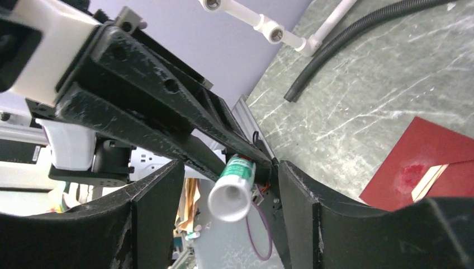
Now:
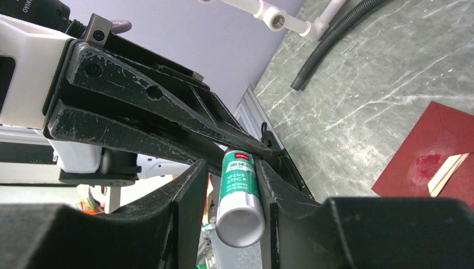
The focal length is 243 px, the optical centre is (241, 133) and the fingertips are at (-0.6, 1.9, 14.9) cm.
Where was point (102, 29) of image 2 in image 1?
[131, 21]
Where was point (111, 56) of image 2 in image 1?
[139, 43]
